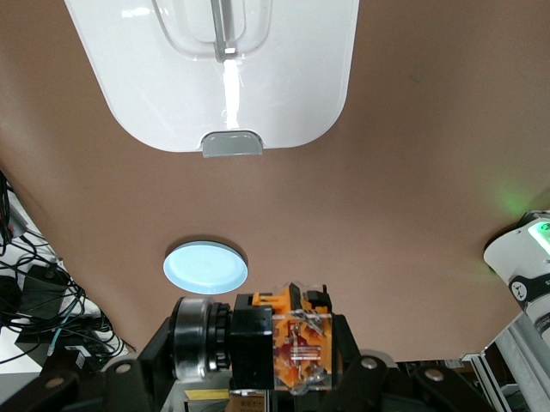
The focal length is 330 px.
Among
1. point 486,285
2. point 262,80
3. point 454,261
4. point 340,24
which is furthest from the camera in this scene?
point 486,285

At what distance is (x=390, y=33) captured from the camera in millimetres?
428

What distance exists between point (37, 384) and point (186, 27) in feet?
0.898

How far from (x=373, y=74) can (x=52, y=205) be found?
1.980 feet

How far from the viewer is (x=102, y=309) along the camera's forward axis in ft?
2.886

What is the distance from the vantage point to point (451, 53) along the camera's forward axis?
448 mm

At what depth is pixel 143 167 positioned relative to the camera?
22.17 inches

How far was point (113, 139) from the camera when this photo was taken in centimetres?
52.3

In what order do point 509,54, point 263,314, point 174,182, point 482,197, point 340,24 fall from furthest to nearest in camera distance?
point 482,197
point 174,182
point 509,54
point 340,24
point 263,314

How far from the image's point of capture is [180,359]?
0.423 ft

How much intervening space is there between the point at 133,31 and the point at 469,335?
1203 mm

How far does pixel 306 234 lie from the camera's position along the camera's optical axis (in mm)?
692

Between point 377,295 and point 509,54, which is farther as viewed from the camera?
point 377,295

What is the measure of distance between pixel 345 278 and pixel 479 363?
81.5cm

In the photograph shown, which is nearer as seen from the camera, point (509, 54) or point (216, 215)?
point (509, 54)

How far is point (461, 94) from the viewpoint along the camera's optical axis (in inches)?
19.27

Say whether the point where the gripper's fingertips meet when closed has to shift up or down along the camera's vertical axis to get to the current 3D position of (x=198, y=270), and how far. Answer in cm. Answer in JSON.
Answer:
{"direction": "down", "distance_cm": 8.6}

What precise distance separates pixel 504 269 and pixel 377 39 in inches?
21.49

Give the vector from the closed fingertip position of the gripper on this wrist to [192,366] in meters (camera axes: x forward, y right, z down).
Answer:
(-0.035, -0.022, 0.002)

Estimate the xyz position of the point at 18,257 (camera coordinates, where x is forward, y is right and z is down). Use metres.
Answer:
(0.735, -0.577, 0.111)

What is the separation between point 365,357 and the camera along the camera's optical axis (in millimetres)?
114

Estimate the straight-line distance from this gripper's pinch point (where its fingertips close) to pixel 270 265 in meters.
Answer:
0.603

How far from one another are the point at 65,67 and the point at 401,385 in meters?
0.530

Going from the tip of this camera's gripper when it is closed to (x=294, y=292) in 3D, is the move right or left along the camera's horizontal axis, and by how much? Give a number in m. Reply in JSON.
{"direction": "right", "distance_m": 0.019}

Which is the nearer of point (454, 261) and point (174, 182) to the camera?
point (174, 182)

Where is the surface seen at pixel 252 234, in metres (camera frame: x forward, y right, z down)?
(0.688, -0.051, 0.057)

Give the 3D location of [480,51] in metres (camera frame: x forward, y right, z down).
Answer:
(0.447, 0.277, -0.212)
